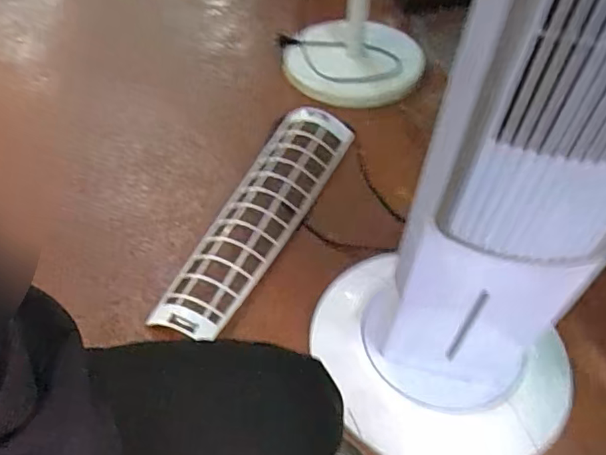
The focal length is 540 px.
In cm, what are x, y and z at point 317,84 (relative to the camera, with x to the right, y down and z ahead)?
(2.4, -30.4, 120.5)

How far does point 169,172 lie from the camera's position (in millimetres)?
1014

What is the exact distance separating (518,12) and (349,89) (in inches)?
33.76

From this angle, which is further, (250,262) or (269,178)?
(269,178)

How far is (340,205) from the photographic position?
95.8 cm

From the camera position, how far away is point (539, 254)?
0.471m

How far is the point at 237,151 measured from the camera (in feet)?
3.527

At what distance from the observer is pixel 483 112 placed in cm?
39.8

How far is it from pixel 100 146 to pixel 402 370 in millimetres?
761

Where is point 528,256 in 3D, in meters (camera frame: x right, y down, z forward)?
(0.187, 0.026, 0.477)

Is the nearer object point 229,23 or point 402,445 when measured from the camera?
point 402,445

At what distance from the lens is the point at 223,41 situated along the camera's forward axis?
1.352 m

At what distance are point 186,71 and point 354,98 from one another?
1.443 ft

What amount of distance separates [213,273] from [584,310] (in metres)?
0.543

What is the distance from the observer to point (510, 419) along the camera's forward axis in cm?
66.4

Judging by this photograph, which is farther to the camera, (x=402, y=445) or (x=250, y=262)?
(x=250, y=262)

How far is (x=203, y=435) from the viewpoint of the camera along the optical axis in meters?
0.389

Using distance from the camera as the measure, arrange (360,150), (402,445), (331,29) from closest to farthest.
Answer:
(402,445)
(360,150)
(331,29)

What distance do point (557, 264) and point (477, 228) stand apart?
0.247 feet

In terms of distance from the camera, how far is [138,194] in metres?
0.983

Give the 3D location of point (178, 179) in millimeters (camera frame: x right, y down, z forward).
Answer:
(-237, -89, 1003)

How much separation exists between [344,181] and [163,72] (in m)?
0.648

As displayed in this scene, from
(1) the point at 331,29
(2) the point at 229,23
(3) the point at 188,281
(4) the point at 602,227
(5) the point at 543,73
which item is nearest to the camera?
(5) the point at 543,73
